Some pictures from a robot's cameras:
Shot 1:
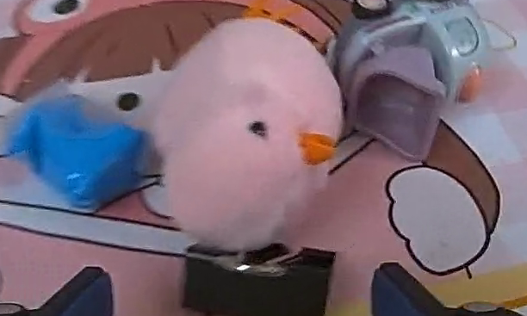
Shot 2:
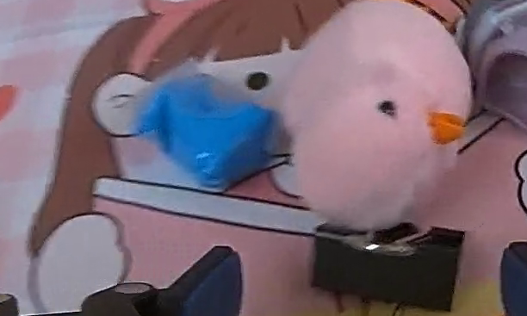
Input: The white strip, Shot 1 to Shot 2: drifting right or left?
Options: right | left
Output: right
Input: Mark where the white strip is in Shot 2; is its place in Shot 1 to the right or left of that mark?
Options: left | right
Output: left
